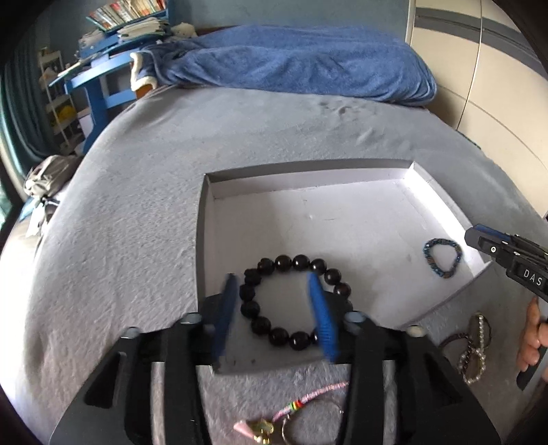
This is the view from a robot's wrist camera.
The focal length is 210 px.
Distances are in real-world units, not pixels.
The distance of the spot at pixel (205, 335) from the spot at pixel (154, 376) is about 9.9 cm.
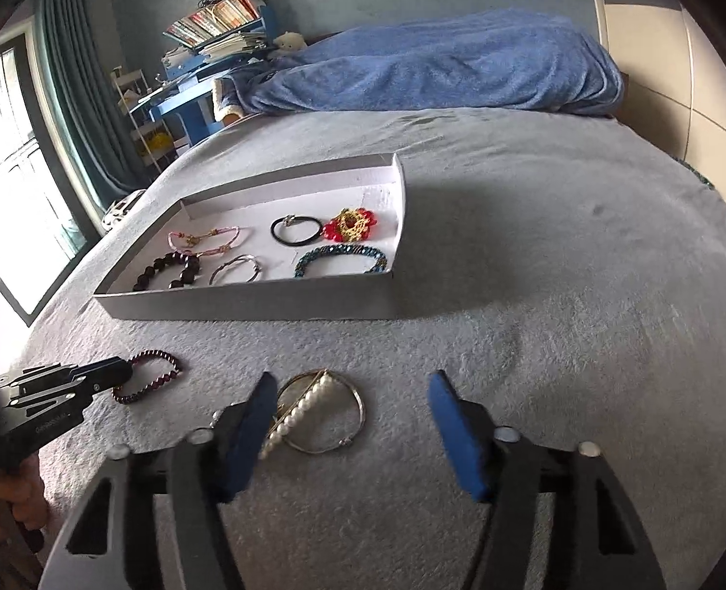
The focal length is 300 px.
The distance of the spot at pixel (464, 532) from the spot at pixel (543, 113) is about 87.0 cm.
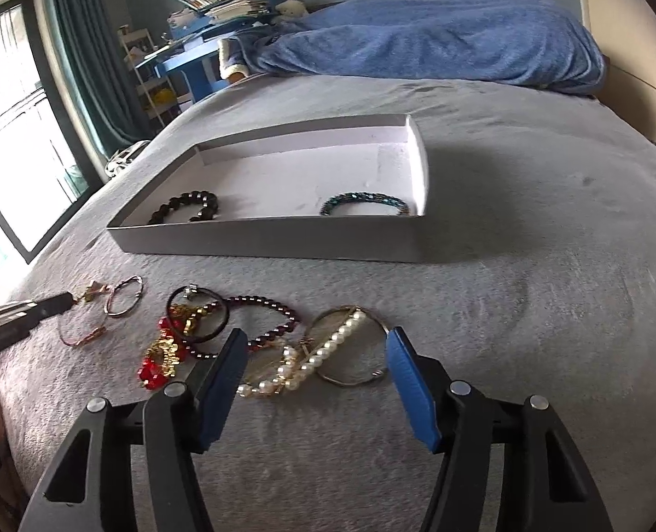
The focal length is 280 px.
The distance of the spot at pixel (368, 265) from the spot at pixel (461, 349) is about 7.9 cm.
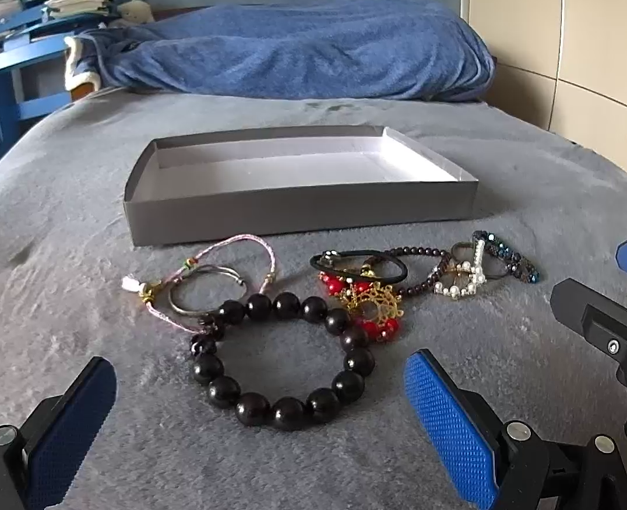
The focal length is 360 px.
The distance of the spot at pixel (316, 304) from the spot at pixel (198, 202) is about 10.5 cm.
